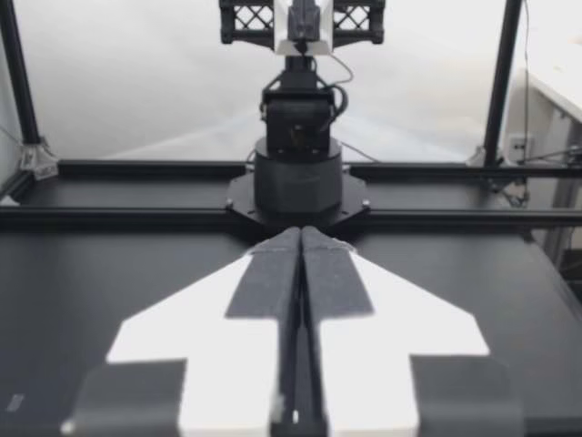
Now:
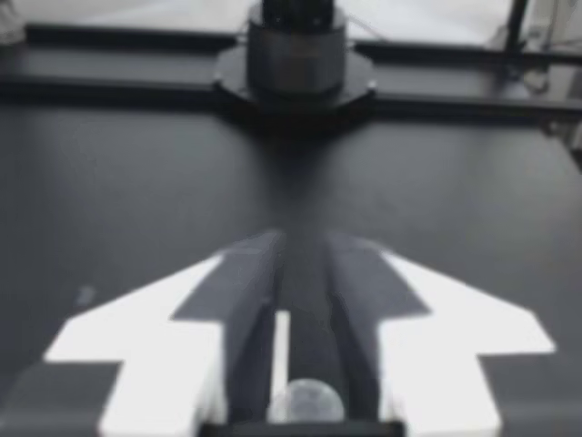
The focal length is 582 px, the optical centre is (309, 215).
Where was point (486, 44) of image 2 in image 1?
[467, 162]
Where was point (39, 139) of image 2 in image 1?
[71, 262]
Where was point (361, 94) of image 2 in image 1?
[357, 211]
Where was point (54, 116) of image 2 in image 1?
[84, 242]
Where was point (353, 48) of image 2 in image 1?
[348, 171]
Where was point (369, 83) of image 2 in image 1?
[364, 201]
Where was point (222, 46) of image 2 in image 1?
[233, 175]
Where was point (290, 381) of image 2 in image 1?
out of view
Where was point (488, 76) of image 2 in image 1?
[472, 189]
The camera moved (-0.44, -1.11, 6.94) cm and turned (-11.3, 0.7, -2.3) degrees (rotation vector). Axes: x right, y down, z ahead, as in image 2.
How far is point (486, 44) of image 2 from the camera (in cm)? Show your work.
Same point in image 1: (467, 162)
Lens distortion: small
Without the rotation = (467, 162) rotated by (11.3, -0.7, 2.3) degrees = (470, 50)
Shift in x = 470 − 486 = -16 px
Pixels from centre = 470 − 309 = 161 px
Depth = (focal length × move right − pixels from centre × move ahead) / shift = (582 × (-0.44) − 161 × 6.94) / (-16) = (-256.08 − 1117.34) / (-16) = -1373.42 / (-16) = 85.8 cm
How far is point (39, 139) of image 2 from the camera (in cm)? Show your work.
Same point in image 1: (71, 262)
Lens distortion: small
Without the rotation = (71, 262) rotated by (11.3, -0.7, 2.3) degrees = (62, 137)
Shift in x = 62 − 39 = 23 px
Pixels from centre = 62 − 309 = -247 px
Depth = (focal length × move right − pixels from centre × move ahead) / shift = (582 × (-0.44) − (-247) × 6.94) / 23 = (-256.08 − (-1714.18)) / 23 = 1458.1 / 23 = 63.4 cm
